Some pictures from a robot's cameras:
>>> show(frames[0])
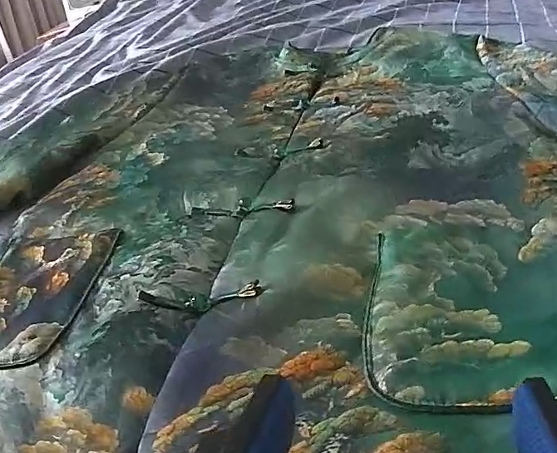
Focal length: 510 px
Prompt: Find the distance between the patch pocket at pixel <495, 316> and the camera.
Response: 228 mm

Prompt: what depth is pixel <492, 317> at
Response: 227 mm

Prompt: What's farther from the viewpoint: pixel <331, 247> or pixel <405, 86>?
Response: Pixel <405, 86>

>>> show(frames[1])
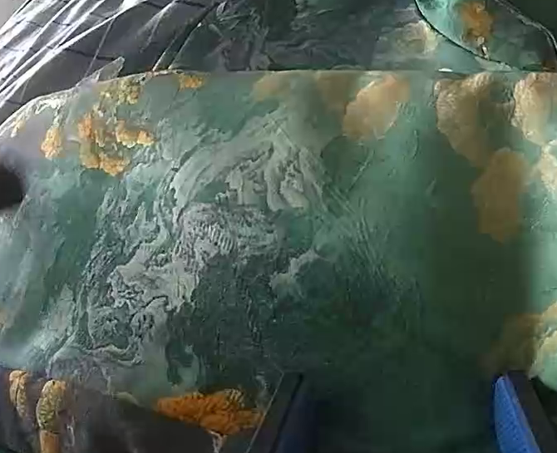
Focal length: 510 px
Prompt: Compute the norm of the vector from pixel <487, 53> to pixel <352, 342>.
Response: 111 mm

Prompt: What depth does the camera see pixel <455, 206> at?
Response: 117 mm

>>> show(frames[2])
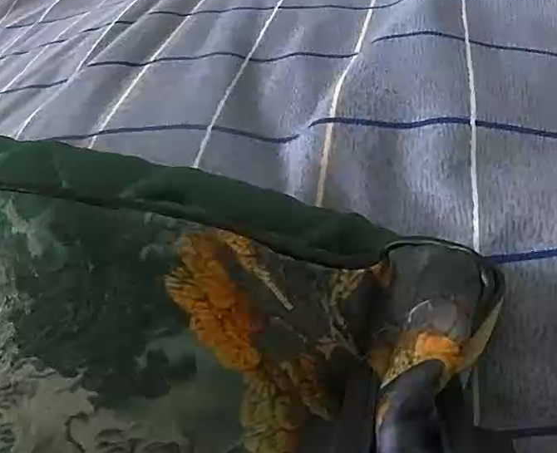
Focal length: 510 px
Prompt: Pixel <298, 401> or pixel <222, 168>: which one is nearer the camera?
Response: Pixel <298, 401>

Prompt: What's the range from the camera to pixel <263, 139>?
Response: 182 mm

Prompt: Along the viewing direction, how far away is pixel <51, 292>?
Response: 90 mm

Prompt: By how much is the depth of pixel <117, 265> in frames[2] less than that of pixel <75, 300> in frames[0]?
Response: 229 mm

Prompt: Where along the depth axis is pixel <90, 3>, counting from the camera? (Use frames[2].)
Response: 323 mm

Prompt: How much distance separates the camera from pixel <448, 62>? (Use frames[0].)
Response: 493 mm

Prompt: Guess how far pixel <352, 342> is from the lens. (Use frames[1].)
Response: 115 mm

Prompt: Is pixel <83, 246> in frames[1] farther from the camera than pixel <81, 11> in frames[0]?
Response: No

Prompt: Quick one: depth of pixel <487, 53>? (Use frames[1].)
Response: 158 mm

